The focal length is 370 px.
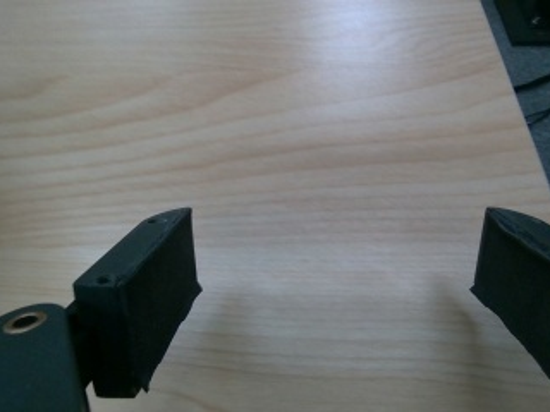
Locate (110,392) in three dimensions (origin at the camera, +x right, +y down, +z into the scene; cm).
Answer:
(-2.9, 3.3, 6.9)

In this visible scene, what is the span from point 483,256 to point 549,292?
0.019 metres

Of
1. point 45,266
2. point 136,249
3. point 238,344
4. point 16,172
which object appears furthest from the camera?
point 16,172

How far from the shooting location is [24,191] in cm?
14.7

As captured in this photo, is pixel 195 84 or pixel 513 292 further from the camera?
pixel 195 84

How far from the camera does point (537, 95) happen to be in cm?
108.5

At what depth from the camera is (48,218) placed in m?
0.139

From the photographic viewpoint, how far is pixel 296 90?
0.159m

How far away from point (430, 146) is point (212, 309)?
9.7cm

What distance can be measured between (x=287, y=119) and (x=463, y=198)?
7.3 centimetres

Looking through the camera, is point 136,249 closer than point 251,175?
Yes

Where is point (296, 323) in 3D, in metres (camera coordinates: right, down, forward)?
(0.007, 0.035, 0.110)

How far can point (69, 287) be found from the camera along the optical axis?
125 mm

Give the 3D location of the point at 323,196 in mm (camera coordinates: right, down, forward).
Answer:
(17, -3, 131)

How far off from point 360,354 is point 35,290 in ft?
0.341

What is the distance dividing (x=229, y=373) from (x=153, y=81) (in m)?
0.129

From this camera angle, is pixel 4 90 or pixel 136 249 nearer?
pixel 136 249

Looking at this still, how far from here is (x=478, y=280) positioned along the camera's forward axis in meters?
0.098

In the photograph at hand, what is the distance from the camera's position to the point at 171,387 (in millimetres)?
106

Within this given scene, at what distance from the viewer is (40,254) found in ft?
0.433

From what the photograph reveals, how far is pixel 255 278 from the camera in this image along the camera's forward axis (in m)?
0.118

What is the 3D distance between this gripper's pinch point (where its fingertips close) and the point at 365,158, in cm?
3.8

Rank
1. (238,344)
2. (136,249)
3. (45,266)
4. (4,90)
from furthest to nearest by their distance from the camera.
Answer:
(4,90) → (45,266) → (238,344) → (136,249)

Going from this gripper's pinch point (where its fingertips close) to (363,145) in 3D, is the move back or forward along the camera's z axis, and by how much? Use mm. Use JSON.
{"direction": "forward", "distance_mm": 29}

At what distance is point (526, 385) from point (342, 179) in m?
0.082

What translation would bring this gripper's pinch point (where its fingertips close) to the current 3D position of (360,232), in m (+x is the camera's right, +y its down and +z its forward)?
(0.010, 0.002, 0.011)

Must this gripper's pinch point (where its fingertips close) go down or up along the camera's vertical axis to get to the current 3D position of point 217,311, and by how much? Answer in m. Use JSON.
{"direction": "down", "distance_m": 0.026}
